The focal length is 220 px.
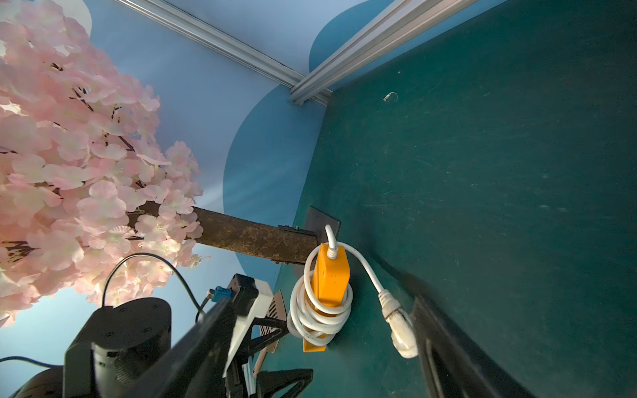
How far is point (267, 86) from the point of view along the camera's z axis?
1.936ft

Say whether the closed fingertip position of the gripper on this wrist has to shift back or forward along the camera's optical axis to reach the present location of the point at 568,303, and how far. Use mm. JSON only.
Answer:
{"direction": "forward", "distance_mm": 42}

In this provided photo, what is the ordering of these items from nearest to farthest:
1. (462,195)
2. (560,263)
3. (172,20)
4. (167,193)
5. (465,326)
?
(560,263)
(465,326)
(462,195)
(167,193)
(172,20)

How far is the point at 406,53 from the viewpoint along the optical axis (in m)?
0.345

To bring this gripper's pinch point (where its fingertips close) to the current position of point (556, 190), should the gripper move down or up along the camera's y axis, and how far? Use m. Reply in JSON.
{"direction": "up", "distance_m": 0.048}

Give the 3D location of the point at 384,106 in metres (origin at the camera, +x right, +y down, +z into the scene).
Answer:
(0.106, -0.122, 0.360)

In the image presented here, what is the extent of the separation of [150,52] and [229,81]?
164 mm

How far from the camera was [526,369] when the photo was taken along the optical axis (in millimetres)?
147

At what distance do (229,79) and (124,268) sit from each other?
0.439 meters

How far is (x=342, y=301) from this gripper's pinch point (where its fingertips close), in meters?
0.213

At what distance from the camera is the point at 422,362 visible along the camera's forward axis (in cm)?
9.3

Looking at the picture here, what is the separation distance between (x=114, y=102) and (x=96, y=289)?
0.751 feet

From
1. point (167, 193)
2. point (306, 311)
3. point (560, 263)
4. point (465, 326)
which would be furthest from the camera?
point (167, 193)

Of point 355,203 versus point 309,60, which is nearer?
point 355,203

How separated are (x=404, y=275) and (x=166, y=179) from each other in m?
0.334

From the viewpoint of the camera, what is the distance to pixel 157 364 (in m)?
0.064

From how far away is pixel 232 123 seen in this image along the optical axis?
567 mm

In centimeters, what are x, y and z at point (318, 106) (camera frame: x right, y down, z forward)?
(-0.1, -21.6, 63.9)

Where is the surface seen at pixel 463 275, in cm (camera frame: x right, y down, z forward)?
(12.6, 7.1, 19.4)

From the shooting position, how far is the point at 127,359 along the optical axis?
0.584 ft

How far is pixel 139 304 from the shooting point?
0.197 m

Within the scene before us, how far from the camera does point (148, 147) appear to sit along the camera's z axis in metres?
0.328

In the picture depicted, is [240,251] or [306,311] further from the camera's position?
[240,251]

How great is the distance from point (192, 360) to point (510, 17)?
13.25 inches

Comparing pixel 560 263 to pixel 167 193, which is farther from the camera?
pixel 167 193

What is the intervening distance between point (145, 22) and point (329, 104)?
43.1 cm

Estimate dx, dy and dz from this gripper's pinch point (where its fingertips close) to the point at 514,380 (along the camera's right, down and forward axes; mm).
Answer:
(51, -3, -36)
